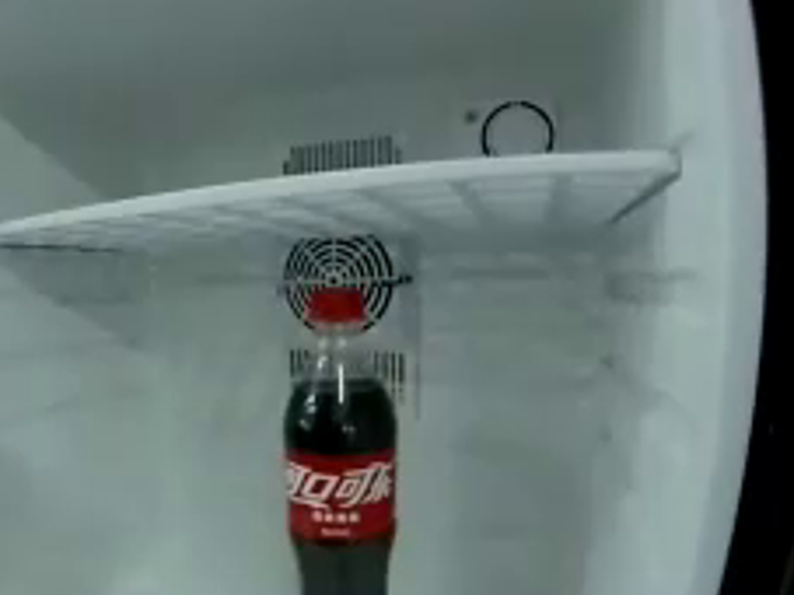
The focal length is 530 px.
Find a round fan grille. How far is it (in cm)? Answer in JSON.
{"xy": [355, 260], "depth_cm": 35.6}
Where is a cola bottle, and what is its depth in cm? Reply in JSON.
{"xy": [341, 421], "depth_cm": 26.1}
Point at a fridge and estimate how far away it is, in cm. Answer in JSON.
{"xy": [760, 117], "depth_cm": 10.5}
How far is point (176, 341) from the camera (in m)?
0.431
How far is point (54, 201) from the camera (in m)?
0.335
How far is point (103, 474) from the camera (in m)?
0.393
